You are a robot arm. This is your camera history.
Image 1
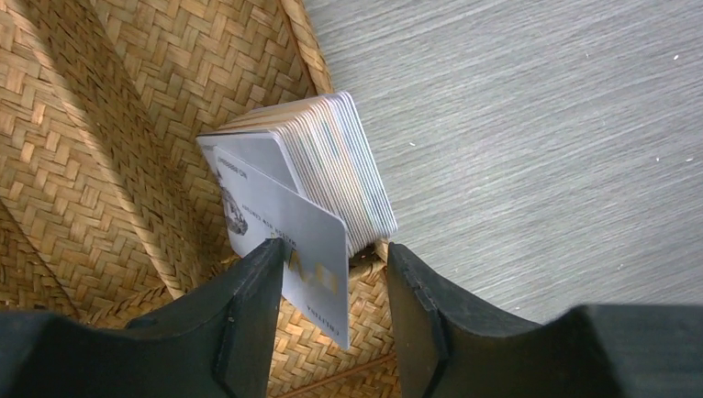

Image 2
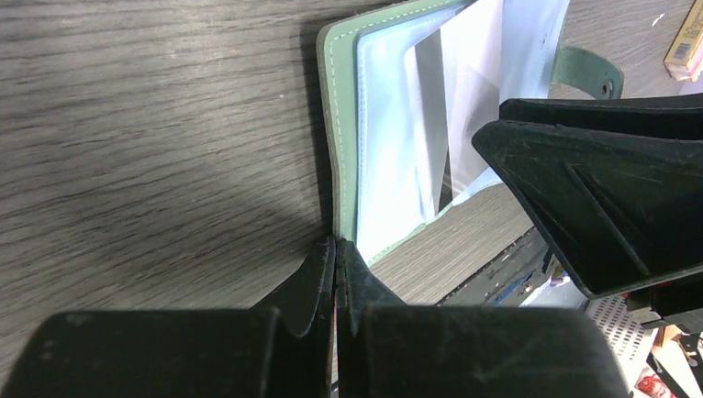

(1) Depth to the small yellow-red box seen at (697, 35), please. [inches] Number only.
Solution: 15.5
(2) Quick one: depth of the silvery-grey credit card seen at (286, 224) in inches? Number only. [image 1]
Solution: 5.4
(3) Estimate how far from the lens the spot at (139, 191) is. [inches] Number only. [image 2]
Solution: 3.7
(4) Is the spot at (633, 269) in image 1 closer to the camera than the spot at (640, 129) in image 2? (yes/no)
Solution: No
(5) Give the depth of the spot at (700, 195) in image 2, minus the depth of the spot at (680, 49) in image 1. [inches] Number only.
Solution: -3.4
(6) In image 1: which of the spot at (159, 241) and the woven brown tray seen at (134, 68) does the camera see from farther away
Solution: woven brown tray seen at (134, 68)
